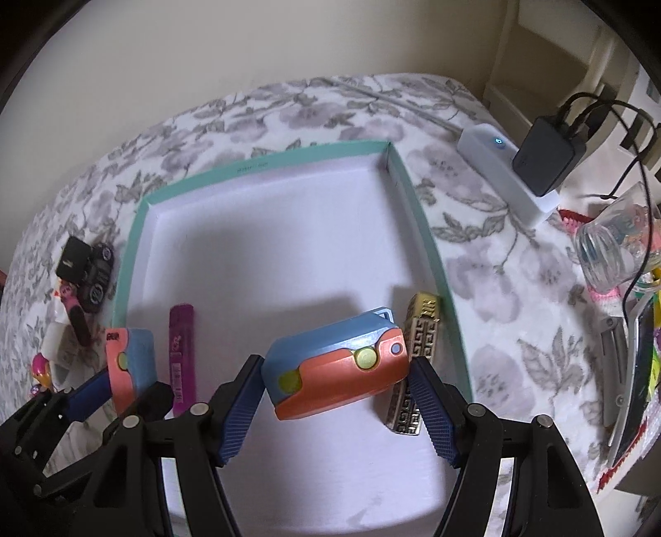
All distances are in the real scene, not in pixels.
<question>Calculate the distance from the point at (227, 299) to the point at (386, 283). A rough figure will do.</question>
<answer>About 109 millimeters</answer>
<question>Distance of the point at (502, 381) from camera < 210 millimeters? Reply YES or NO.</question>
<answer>YES</answer>
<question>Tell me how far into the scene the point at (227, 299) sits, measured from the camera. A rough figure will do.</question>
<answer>About 166 millimeters</answer>
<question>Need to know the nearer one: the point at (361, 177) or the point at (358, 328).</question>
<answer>The point at (358, 328)</answer>
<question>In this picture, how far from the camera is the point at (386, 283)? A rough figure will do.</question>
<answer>About 163 millimeters</answer>
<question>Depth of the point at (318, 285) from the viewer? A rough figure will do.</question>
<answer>About 165 millimeters</answer>
